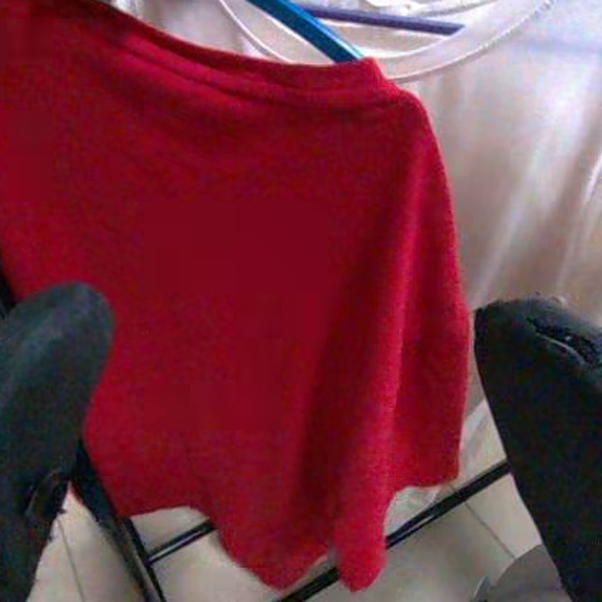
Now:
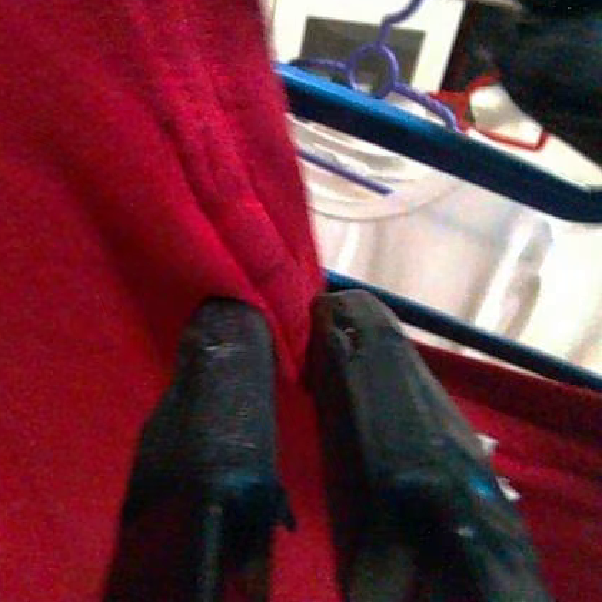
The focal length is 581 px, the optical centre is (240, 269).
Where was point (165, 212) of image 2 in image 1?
moved
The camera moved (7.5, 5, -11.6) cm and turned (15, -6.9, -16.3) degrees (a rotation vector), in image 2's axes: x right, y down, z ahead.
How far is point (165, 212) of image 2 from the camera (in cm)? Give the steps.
Same point in image 1: it moved, so can't triangulate
Estimated depth ≈ 8.2 cm
